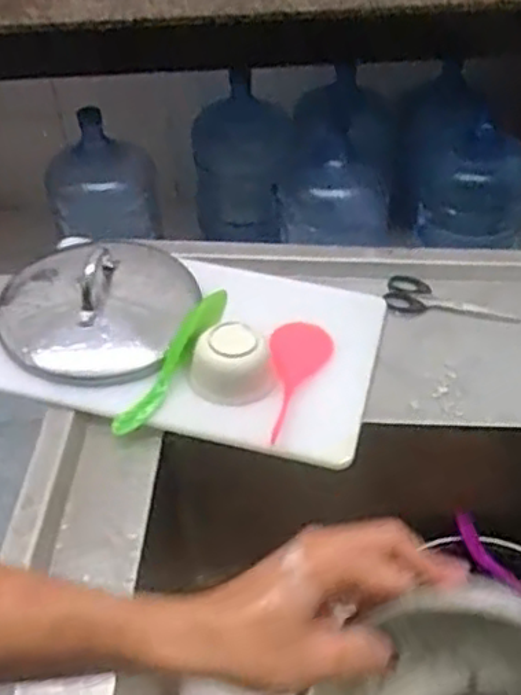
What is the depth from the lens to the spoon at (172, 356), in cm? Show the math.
Opposite edges: (224, 289), (121, 436)
True size across the line of sight ≈ 18.2 cm
Apparent size = √((224 − 121)² + (436 − 289)²) = 179 px
Focal length ≈ 830 px
Distance = focal length × true size / apparent size = 830 × 18.2 / 179 = 84.4 cm
